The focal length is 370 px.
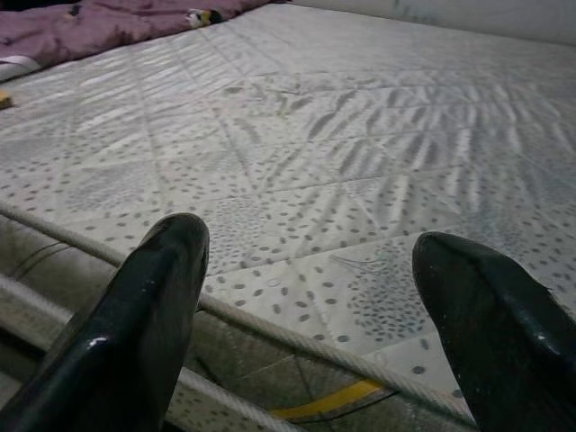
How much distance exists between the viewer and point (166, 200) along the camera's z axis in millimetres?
386

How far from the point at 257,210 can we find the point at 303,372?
173 millimetres

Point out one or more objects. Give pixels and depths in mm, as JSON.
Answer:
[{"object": "yellow strip", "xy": [328, 400], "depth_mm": 252}]

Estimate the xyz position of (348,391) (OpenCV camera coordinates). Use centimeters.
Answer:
(4.1, 12.0, 24.9)

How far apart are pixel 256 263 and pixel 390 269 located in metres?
0.12

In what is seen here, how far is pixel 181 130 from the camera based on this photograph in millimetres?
514

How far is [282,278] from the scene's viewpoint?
0.31 meters

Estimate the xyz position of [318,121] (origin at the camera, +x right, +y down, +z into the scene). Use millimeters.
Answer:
(46, -145, 565)

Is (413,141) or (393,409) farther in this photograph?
(413,141)

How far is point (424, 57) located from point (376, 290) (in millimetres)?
825

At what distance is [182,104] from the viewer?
0.59 meters

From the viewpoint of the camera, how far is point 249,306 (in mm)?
285

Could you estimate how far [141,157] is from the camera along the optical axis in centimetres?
45.3

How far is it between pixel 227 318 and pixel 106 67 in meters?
0.66

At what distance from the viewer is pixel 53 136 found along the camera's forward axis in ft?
1.59

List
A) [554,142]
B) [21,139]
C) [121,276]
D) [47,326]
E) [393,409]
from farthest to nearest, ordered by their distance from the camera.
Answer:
[554,142]
[21,139]
[47,326]
[393,409]
[121,276]

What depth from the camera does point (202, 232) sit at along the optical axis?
0.335 feet

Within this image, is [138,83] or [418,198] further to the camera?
[138,83]
